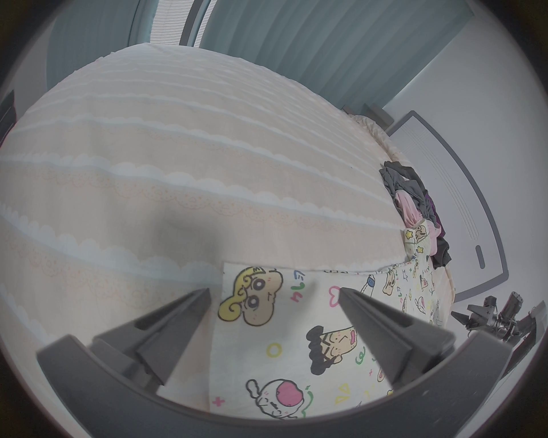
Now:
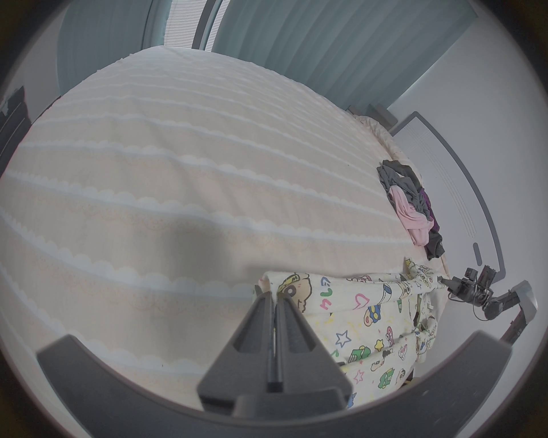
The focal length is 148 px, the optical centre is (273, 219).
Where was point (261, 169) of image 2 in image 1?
[235, 176]
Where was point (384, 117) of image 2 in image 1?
[380, 117]
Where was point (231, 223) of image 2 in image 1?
[176, 276]
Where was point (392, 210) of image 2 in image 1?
[400, 219]
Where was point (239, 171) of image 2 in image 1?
[197, 182]
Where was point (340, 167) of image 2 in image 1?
[342, 170]
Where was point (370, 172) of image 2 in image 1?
[374, 175]
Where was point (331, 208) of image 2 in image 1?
[337, 228]
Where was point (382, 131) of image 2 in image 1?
[379, 131]
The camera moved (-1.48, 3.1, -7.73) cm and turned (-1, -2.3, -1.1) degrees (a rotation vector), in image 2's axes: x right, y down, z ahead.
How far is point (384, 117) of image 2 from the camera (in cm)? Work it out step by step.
In image 1: (380, 117)
Lens distortion: too large to triangulate
Depth by eye: about 109.7 cm
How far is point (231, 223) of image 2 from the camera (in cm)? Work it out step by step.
In image 1: (176, 276)
Lens distortion: too large to triangulate
Depth by eye: about 16.6 cm
